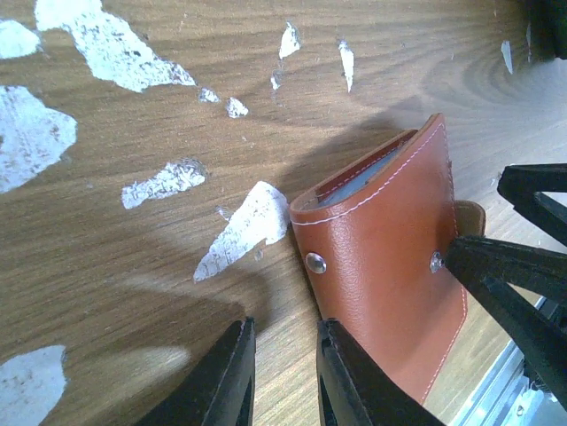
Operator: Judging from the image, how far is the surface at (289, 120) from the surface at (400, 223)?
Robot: Just about 46 mm.
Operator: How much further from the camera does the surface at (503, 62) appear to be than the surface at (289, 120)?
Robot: Around 89 mm, I think.
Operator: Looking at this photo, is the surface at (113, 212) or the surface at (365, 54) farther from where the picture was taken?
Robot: The farther one is the surface at (365, 54).
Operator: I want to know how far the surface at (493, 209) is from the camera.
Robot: Close to 208 mm.
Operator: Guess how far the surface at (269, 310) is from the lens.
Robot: The surface at (269, 310) sits about 102 mm away.
